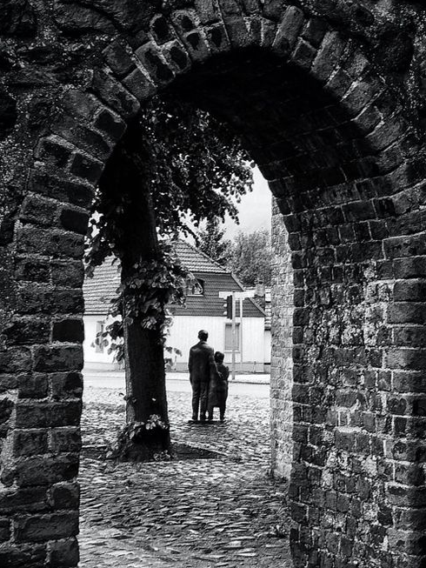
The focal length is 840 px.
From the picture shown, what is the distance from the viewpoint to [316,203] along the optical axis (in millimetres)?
4785

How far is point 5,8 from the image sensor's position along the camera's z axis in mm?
3526

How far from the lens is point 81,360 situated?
3624 mm

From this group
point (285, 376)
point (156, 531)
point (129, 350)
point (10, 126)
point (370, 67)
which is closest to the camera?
point (10, 126)

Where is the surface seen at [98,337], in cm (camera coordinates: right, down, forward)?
(-143, 67, 1067)

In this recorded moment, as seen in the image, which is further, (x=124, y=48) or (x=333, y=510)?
(x=333, y=510)

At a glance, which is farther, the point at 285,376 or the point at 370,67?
the point at 285,376

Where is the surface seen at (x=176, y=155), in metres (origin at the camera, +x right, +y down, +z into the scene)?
(-0.44, -1.60, 10.54)

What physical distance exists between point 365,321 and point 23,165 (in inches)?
78.5

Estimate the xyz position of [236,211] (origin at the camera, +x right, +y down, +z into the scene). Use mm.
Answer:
(334, -1032, 12062)

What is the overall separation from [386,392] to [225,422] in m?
11.0

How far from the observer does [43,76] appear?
358 cm

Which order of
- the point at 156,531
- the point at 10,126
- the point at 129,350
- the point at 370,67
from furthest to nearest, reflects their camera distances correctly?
1. the point at 129,350
2. the point at 156,531
3. the point at 370,67
4. the point at 10,126

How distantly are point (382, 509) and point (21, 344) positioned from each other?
6.75ft

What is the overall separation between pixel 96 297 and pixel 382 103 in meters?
27.4

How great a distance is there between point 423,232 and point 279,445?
5.15 metres

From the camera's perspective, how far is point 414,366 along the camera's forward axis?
4.17 meters

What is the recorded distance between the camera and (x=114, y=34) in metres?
3.68

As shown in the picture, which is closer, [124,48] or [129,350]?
[124,48]

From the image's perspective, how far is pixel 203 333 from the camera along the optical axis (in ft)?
47.9

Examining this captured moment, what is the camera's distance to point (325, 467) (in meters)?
4.75

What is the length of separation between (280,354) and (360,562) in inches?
180

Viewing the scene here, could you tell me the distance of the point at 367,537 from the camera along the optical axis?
14.4ft
